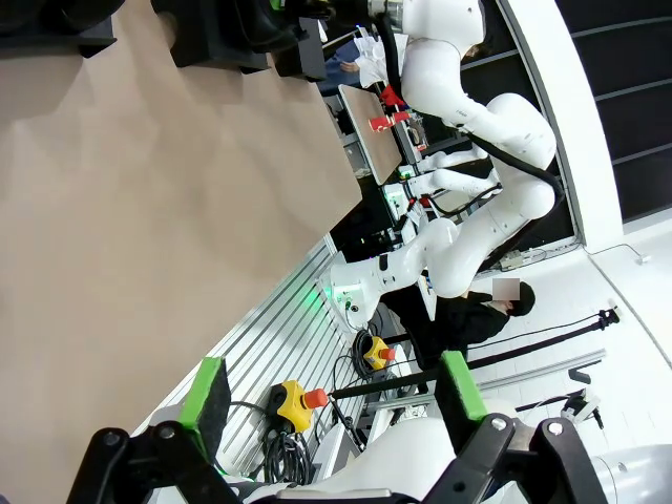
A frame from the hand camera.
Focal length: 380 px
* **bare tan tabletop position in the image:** x=137, y=230
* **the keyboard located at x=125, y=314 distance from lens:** not in frame
